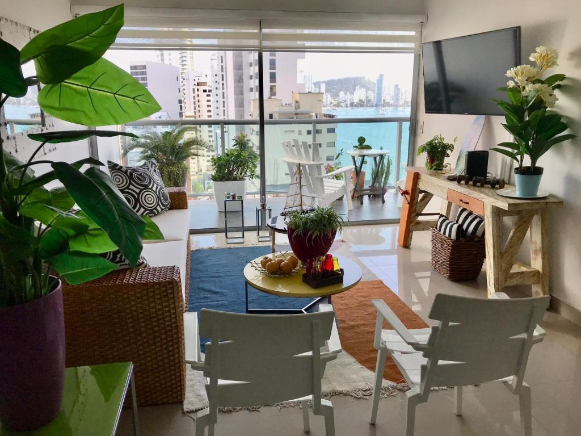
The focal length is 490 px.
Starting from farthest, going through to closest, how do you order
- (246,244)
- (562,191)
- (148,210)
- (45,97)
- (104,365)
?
(246,244) > (148,210) > (562,191) > (104,365) > (45,97)

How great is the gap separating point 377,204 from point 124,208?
4.98 metres

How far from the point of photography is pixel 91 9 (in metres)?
4.45

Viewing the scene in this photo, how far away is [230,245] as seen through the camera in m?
4.82

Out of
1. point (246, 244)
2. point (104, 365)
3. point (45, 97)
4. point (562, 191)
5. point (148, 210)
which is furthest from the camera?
point (246, 244)

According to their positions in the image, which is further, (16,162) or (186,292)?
(186,292)

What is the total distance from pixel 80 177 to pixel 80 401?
84 centimetres

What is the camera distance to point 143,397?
2.33 metres

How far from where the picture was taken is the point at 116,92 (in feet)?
5.15

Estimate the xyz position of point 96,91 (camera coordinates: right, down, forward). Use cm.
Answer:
(-61, -40, 156)

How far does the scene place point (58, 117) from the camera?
1.59 meters

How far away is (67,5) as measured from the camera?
14.2 ft

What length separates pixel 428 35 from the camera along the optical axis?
4965mm

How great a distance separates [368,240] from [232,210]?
1399mm

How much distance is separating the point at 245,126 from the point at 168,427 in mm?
3610

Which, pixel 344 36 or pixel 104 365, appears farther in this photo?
pixel 344 36

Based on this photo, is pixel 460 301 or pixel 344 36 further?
pixel 344 36

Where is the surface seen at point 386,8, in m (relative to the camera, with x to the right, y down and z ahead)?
(0.96, -2.09, 4.94)

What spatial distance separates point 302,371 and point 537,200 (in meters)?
2.31

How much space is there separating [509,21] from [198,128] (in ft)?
10.0

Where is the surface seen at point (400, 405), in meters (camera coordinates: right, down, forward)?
(0.53, 0.89, 2.36)

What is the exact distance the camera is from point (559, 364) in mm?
2699

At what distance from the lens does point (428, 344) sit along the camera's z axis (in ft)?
5.75
